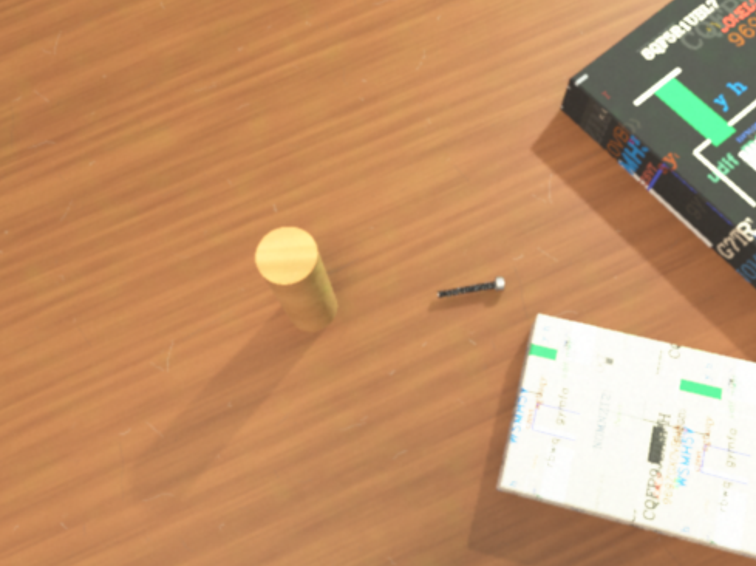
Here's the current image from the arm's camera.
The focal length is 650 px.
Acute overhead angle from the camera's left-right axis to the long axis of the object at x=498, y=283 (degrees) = 9
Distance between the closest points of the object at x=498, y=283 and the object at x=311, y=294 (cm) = 4.8
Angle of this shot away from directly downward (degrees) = 22
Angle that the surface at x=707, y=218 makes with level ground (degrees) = 90
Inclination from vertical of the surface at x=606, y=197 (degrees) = 90
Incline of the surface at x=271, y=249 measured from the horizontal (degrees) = 0
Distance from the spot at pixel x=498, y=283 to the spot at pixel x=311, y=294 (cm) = 9.0
